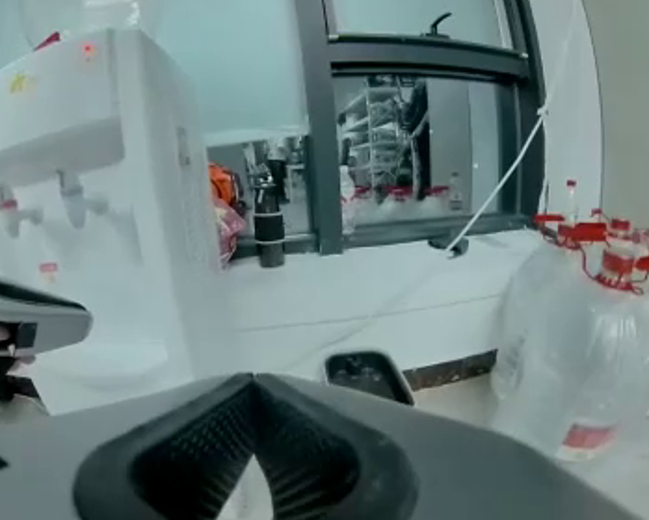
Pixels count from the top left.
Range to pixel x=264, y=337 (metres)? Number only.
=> 0.688
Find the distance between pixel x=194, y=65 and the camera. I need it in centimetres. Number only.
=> 72.2
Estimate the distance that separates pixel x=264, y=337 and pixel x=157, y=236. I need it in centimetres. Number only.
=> 48.6
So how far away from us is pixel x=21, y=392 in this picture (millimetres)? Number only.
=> 592
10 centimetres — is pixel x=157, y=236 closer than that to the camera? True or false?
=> false
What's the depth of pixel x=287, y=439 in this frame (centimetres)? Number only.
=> 8.9
